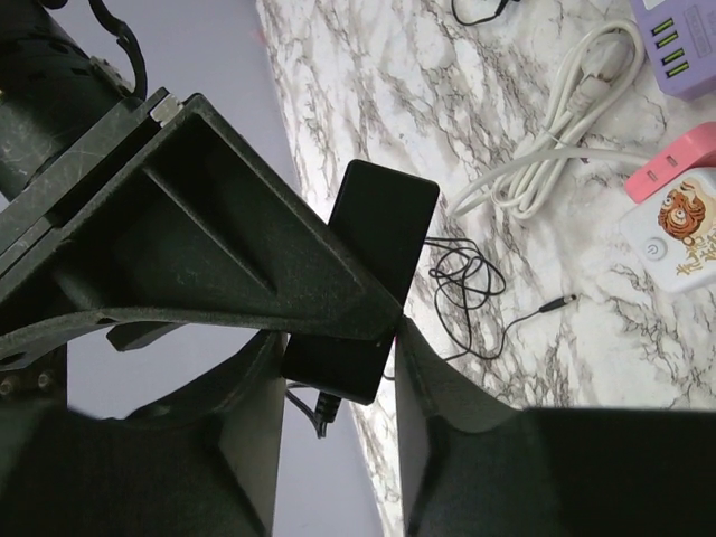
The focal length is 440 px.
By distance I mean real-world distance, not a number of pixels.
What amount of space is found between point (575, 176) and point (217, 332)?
533 millimetres

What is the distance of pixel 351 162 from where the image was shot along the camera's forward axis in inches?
5.25

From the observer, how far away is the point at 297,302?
12.4cm

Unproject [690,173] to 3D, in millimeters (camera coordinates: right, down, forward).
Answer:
(181, -55, 238)

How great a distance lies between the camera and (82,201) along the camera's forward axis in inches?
5.01

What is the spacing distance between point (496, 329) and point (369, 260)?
14.90 inches

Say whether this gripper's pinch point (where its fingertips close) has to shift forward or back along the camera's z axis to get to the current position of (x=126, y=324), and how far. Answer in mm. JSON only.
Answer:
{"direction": "forward", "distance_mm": 27}

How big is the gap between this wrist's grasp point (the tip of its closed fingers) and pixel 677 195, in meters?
0.217

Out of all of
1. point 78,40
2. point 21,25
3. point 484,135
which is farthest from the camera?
point 78,40

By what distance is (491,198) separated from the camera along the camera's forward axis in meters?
0.459

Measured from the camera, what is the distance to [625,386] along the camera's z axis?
1.213 feet

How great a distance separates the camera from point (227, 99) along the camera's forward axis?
783 millimetres

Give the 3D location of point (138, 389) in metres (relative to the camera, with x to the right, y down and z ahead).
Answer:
(-0.306, 0.158, 0.595)

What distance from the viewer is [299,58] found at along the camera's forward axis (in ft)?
2.449

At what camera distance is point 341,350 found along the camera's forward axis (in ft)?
0.431

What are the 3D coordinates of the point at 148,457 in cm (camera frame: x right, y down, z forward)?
(-2.3, 2.0, 4.7)

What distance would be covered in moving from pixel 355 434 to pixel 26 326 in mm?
699

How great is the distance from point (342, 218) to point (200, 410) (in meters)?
0.073

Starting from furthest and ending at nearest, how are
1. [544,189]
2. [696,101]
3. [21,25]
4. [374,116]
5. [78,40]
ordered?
[78,40] → [374,116] → [544,189] → [696,101] → [21,25]

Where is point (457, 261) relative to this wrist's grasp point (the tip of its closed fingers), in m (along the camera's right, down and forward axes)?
(0.117, -0.034, 0.361)

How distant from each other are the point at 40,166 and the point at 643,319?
0.399 m

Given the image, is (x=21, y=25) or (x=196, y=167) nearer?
(x=196, y=167)

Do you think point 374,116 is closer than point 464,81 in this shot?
No

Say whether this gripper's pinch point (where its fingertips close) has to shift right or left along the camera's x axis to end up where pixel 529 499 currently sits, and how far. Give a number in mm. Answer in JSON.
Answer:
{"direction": "right", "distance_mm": 21}

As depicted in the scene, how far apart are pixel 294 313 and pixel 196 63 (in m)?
0.796

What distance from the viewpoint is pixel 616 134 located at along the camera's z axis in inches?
13.75

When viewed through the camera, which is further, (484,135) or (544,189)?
(484,135)
